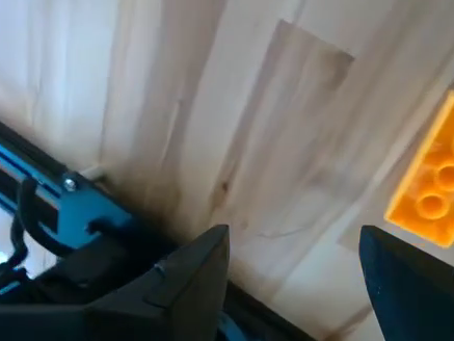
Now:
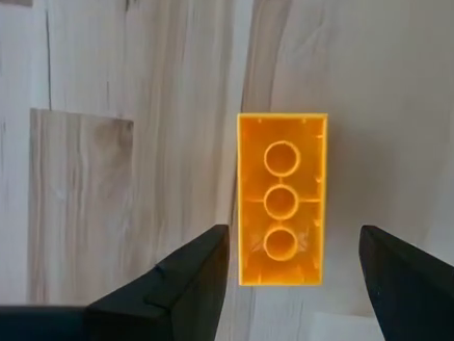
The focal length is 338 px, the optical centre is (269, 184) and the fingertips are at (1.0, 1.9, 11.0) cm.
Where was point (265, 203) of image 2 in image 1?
[437, 172]
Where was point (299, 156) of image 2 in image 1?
out of view
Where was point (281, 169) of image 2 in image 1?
out of view
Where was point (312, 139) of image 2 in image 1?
out of view
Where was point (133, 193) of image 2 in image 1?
[330, 113]
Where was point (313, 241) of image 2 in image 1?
out of view
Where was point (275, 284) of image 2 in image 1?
[413, 231]
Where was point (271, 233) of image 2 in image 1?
[429, 195]
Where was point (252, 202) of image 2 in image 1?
[427, 167]
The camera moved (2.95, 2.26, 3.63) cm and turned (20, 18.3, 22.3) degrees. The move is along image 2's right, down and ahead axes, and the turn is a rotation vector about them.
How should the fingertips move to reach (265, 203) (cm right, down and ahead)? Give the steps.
Match in image 1: (437, 172)
Lens distortion: small
Corrected for the turn = (437, 172) rotated by (-20, -18.3, -22.3) degrees = (327, 247)
Shift in x = 327 − 265 = 62 px
Pixels from centre = 327 − 269 = 58 px
Depth = (focal length × move right − pixels from centre × move ahead) ÷ shift = (338 × 2.95 − 58 × 3.63) ÷ 62 = (997.1 − 210.54) ÷ 62 = 786.56 ÷ 62 = 12.7 cm
Right of the camera = (x − centre x) × depth ÷ focal length = (265 − 269) × 12.7 ÷ 338 = -0.2 cm
Down from the camera = (y − centre y) × depth ÷ focal length = (203 − 184) × 12.7 ÷ 338 = 0.7 cm
From the fingertips = (right, down, depth) − fingertips = (-0.2, 0.7, 12.7) − (1.0, 1.9, 11.0) = (-1.2, -1.2, 1.7) cm
Between the fingers? no
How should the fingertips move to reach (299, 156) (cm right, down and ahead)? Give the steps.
Match in image 1: out of view, so can't triangulate
Estimated depth ≈ 12.0 cm
Right of the camera = (x − centre x) × depth ÷ focal length = (299 − 269) × 12.0 ÷ 338 = 1.1 cm
Down from the camera = (y − centre y) × depth ÷ focal length = (156 − 184) × 12.0 ÷ 338 = -1.0 cm
From the fingertips = (right, down, depth) − fingertips = (1.1, -1.0, 12.0) − (1.0, 1.9, 11.0) = (0.1, -2.9, 1.0) cm
Between the fingers? no
